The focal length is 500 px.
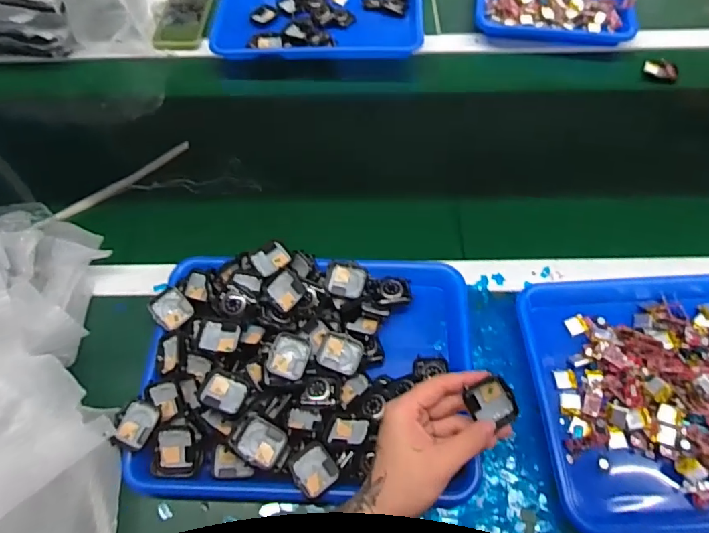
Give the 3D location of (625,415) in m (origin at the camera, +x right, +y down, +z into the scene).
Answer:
(0.262, 0.144, 0.483)

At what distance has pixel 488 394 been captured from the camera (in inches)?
16.14

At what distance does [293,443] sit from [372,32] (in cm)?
63.1

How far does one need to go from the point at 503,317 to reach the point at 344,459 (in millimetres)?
235

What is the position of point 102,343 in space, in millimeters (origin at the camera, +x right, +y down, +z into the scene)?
(-284, 86, 563)

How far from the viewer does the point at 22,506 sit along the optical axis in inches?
15.06

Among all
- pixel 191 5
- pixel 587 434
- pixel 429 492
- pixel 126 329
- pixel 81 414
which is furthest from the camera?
pixel 191 5

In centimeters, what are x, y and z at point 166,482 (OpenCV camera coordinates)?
(-17.5, 20.0, 46.3)

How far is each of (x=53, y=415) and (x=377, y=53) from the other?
24.93 inches

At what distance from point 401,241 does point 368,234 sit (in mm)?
53

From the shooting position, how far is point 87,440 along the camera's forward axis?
16.68 inches

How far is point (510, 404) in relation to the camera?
41.1cm

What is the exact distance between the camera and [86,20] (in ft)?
2.689

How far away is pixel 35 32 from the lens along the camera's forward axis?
0.759 meters

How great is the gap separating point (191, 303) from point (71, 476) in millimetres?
189

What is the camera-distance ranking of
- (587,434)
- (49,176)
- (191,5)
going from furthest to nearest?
(49,176) → (191,5) → (587,434)

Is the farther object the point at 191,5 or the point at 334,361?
the point at 191,5

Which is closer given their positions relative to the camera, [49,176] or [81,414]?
[81,414]

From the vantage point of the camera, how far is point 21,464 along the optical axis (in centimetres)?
39.2

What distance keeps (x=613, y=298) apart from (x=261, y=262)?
393 millimetres

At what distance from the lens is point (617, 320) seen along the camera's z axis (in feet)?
1.792

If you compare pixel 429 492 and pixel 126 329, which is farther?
pixel 126 329

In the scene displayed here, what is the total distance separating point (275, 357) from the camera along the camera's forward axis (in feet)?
1.607
